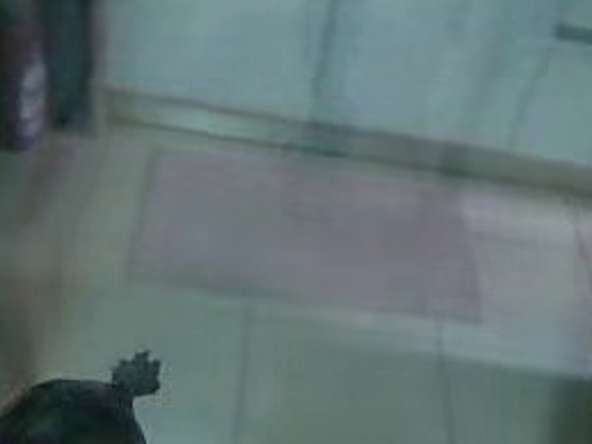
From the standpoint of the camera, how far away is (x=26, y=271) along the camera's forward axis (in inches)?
33.00

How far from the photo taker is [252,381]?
34.07 inches

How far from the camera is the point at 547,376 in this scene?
0.839m

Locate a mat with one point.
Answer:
(312, 234)

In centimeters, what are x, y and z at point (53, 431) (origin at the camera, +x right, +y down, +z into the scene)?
(-2.1, 1.8, 8.0)

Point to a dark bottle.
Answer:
[19,62]

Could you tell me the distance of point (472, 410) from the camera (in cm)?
87.1

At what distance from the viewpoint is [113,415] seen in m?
0.091

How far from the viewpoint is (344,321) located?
0.835 m

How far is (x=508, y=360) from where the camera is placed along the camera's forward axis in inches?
32.82

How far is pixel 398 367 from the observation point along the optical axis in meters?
0.848
